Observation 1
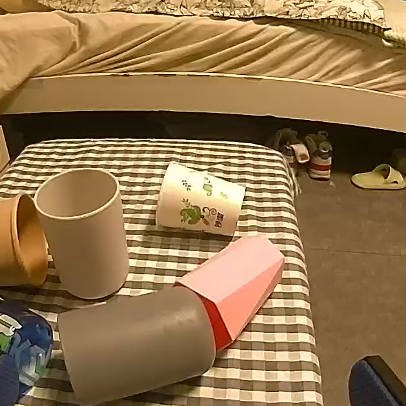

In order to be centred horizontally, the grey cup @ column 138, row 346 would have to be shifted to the right.
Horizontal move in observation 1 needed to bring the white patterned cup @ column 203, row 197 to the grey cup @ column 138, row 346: left.
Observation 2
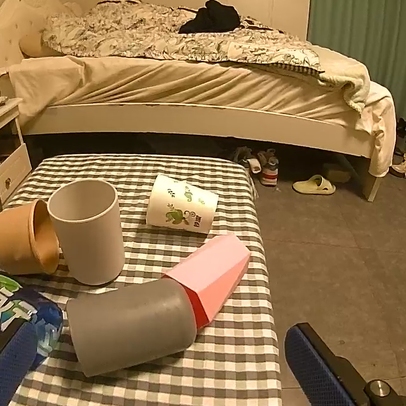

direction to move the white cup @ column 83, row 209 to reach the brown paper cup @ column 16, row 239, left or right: left
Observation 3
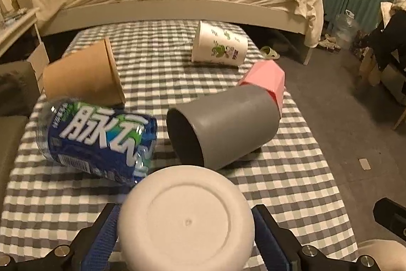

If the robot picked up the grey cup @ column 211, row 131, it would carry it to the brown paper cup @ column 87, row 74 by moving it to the left in the frame.
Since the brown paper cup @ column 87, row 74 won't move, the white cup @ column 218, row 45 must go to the left in the image to meet it.
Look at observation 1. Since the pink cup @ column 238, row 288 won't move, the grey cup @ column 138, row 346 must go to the right in the image to meet it.
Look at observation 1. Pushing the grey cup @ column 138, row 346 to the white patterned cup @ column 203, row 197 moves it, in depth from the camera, farther
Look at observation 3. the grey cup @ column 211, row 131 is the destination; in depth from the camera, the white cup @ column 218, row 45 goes closer
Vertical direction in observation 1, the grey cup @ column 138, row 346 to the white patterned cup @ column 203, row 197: up.
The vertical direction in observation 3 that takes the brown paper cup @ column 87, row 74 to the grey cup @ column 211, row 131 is down.
